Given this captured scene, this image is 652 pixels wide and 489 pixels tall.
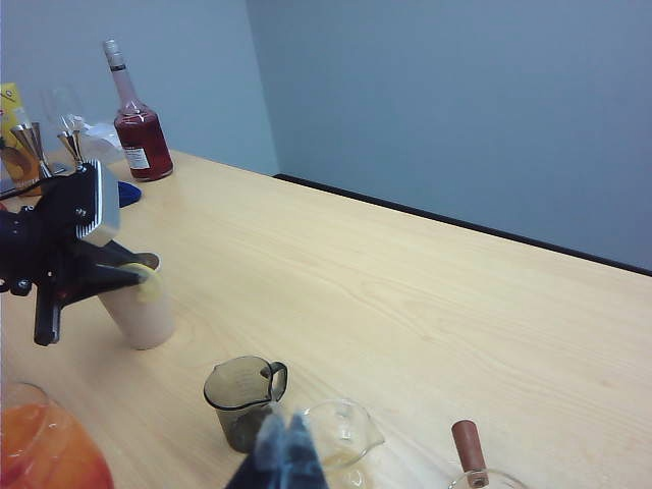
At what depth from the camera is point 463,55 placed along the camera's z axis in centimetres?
145.5

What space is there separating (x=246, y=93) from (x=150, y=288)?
1.76 meters

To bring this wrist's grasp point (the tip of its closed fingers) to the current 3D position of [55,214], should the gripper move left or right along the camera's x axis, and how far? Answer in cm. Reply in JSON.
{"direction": "left", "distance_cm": 22.5}

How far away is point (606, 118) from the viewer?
4.224 ft

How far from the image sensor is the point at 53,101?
46.14 inches

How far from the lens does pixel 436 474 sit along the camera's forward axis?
368mm

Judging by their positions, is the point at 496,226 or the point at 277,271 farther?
the point at 496,226

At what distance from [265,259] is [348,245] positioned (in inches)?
4.90

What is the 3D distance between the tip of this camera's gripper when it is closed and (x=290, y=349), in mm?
421

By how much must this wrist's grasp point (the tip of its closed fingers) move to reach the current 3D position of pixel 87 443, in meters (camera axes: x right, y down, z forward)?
(-0.111, 0.061, 0.131)

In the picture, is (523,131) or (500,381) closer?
(500,381)

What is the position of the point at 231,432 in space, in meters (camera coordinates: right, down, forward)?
(-0.085, 0.161, 0.396)

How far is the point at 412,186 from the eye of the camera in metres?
1.88

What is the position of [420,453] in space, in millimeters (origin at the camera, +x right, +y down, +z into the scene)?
(73, 174, 385)

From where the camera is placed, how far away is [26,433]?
21.5cm

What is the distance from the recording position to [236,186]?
3.040ft

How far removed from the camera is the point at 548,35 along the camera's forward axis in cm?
126.6

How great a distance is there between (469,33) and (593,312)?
1.16m

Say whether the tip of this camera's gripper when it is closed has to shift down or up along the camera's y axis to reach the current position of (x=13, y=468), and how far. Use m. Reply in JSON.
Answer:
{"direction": "down", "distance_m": 0.061}

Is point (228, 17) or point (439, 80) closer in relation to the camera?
point (439, 80)

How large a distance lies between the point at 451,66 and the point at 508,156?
346 millimetres

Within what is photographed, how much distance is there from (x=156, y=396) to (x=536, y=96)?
1333mm

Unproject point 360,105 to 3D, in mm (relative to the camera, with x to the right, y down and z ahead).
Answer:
(112, -546, 1840)

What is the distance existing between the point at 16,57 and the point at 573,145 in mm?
1665

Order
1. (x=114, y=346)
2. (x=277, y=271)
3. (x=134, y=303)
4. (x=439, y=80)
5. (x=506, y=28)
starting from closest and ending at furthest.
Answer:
(x=134, y=303), (x=114, y=346), (x=277, y=271), (x=506, y=28), (x=439, y=80)

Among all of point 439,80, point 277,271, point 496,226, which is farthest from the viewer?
point 496,226

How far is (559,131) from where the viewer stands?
54.61 inches
